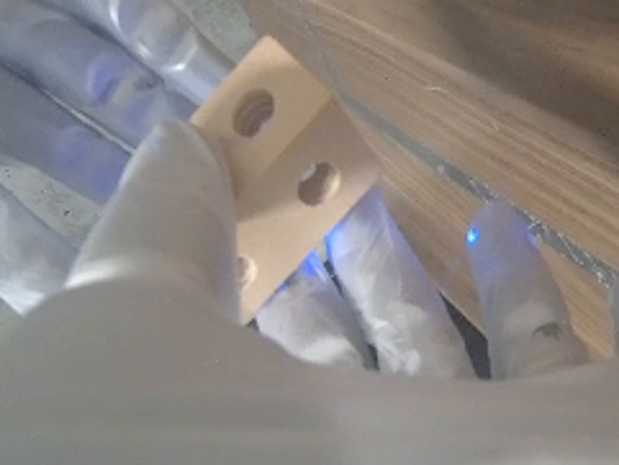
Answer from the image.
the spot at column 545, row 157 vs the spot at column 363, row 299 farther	spot at column 545, row 157
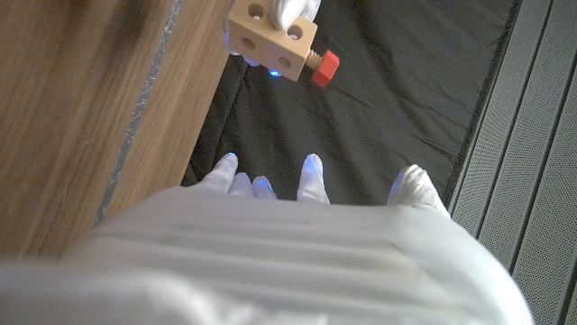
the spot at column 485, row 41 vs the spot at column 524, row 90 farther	spot at column 524, row 90
